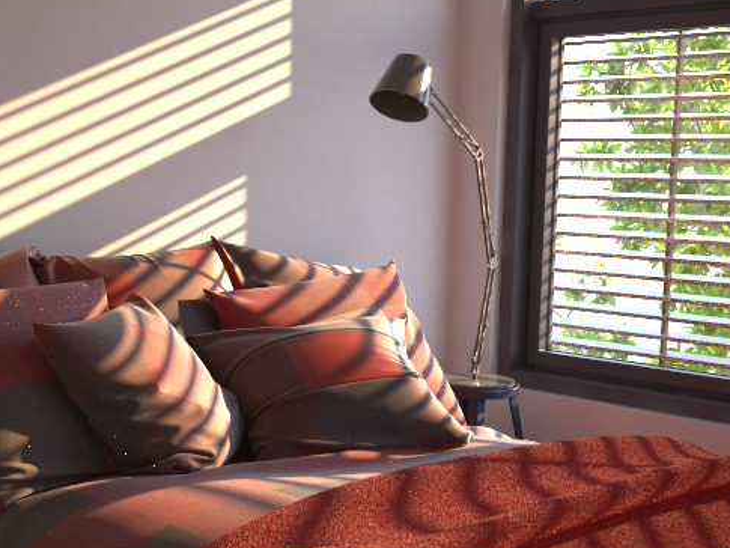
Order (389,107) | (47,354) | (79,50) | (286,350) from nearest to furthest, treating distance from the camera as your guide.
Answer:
(47,354) < (286,350) < (79,50) < (389,107)

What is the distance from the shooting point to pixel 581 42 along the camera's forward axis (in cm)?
508

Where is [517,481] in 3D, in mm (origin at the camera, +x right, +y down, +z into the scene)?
(332, 454, 2937)

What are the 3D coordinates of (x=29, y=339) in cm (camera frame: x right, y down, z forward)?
(-84, 16, 328)

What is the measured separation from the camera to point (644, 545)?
2709mm

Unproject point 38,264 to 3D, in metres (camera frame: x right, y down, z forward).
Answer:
(-0.94, -0.03, 3.79)

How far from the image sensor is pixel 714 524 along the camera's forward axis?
9.52 feet

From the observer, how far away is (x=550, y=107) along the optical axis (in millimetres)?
5145

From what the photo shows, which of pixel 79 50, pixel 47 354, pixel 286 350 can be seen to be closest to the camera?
pixel 47 354

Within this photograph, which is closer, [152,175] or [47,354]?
[47,354]

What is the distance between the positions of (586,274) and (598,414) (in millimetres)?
551

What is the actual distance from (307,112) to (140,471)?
187 cm

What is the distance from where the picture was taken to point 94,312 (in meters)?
3.62

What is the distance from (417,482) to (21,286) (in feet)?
4.63

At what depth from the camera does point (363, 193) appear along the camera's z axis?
494 centimetres

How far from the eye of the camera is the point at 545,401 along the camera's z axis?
505cm

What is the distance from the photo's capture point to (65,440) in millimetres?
3191

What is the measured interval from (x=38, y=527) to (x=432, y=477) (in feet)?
2.93

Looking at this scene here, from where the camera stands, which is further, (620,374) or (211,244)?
(620,374)

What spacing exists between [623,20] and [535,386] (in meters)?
1.37

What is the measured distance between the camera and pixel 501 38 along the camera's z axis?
16.8 feet

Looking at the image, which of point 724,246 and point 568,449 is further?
point 724,246

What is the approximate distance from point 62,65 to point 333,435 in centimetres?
144
